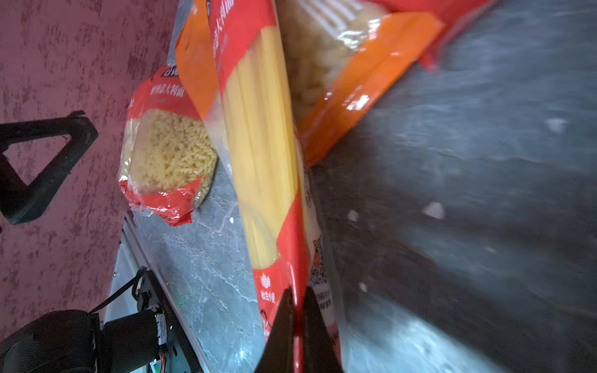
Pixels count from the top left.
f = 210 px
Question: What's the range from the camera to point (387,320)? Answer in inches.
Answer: approximately 4.9in

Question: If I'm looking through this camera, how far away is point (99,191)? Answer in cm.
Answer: approximately 45.5cm

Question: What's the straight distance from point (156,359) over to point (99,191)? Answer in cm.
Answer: approximately 35.8cm

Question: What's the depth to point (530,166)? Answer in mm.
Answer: approximately 94mm

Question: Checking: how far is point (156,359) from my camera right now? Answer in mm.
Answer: approximately 280mm

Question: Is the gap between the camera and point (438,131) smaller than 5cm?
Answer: nope

